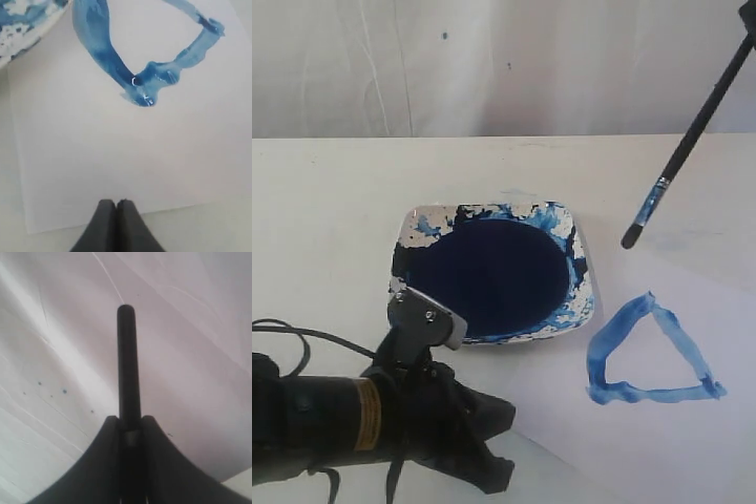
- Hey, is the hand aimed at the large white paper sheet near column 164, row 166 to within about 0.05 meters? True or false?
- true
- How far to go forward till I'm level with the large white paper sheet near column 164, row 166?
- Roughly 0.067 meters.
